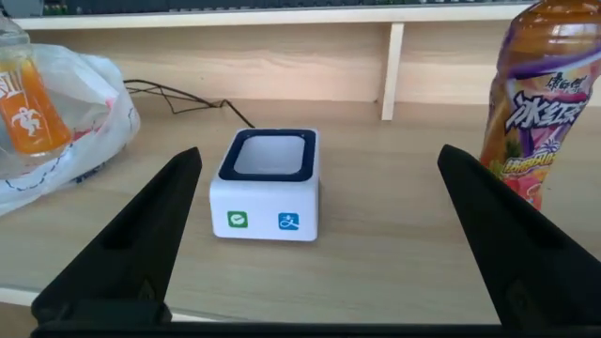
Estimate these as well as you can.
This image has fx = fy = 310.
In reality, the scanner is four inches wide.
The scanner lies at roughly ten inches from the camera.
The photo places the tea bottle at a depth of nine inches.
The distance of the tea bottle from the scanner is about eight inches.
